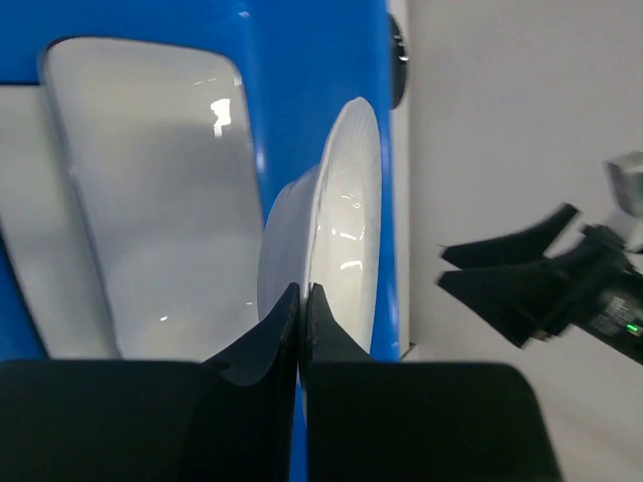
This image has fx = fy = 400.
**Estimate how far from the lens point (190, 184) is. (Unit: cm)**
30.3

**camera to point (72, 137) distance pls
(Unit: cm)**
23.5

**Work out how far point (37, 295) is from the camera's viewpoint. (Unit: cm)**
24.9

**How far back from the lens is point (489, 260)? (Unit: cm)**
36.6

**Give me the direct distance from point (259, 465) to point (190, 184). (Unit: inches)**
10.6

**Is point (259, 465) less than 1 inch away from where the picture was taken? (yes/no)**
No.

